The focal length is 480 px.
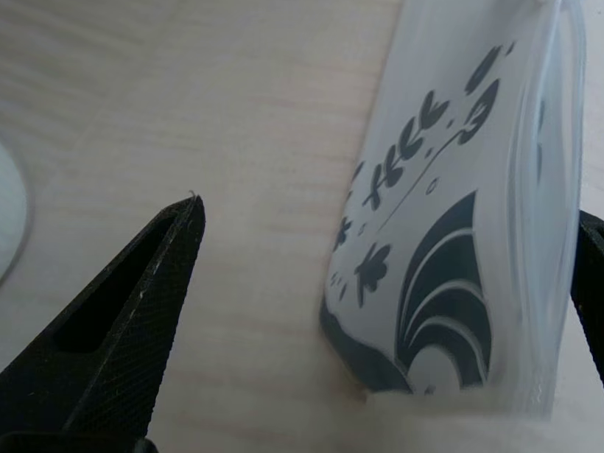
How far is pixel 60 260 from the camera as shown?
18.3 centimetres

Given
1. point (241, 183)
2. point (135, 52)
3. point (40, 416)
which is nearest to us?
point (40, 416)

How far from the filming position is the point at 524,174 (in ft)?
0.261

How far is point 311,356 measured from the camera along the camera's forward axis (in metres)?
0.159

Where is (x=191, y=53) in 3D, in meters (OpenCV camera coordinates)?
(-0.050, -0.080, 0.229)

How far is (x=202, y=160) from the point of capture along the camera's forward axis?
201mm

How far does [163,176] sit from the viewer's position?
0.651 feet

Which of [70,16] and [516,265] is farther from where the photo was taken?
[70,16]

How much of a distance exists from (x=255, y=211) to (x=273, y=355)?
0.056 metres

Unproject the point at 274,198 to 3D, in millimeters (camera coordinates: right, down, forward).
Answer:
(-10, -11, 191)

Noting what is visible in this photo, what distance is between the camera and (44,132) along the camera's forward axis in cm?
21.3

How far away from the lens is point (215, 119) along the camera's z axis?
0.210 meters

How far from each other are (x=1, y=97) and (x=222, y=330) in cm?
15.1

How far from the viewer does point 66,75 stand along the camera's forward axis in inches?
8.95

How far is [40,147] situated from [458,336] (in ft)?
0.624

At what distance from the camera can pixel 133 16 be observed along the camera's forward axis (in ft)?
0.796

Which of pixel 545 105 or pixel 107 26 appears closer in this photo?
pixel 545 105

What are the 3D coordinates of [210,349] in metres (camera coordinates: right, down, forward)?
(-0.030, 0.041, 0.162)

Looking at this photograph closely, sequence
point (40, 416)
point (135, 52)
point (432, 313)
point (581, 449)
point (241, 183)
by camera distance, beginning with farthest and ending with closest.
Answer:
1. point (135, 52)
2. point (241, 183)
3. point (581, 449)
4. point (432, 313)
5. point (40, 416)

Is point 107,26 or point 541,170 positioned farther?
point 107,26

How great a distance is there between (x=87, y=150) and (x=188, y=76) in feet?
0.178

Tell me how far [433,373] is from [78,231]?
0.147m

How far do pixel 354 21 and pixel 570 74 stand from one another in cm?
16.7
